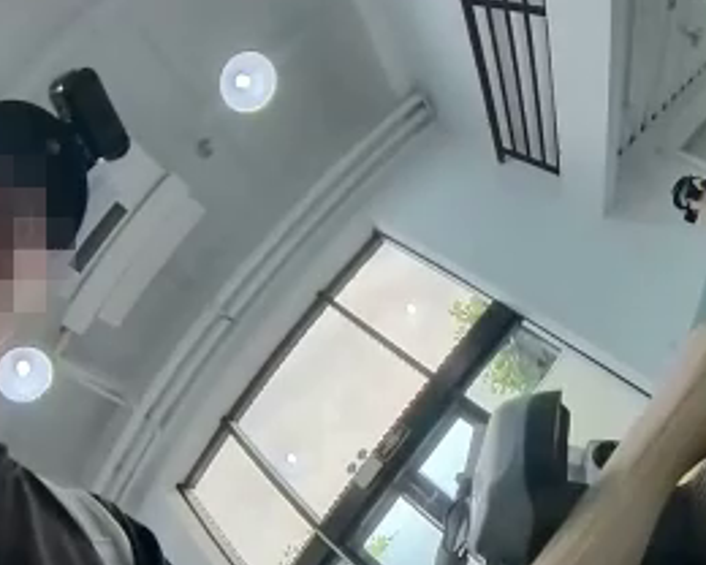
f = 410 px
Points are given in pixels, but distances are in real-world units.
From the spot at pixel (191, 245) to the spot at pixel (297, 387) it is 174 centimetres.
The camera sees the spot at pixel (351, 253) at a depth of 473 centimetres.
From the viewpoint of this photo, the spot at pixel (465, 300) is 376 centimetres away.
